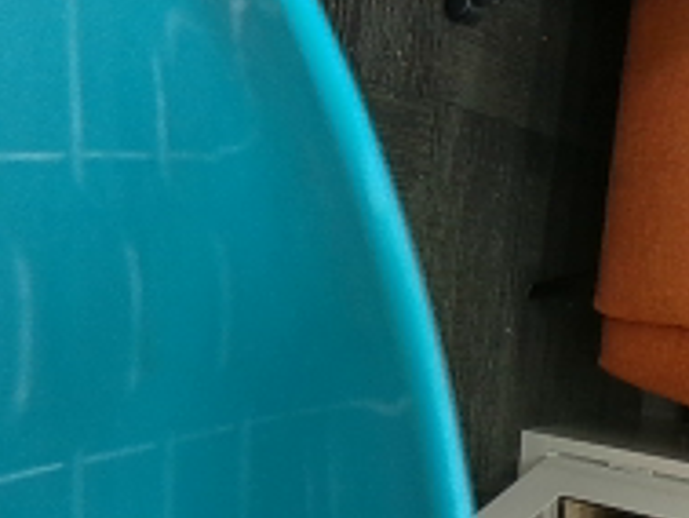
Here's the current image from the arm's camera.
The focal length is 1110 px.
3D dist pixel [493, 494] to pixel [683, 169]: 0.63 m.
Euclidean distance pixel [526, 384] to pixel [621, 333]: 0.24 m.
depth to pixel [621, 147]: 1.75 m.
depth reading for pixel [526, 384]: 1.93 m.
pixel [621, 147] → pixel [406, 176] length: 0.36 m.
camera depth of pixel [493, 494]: 1.88 m.
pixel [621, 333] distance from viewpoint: 1.76 m.
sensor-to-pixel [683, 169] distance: 1.66 m.
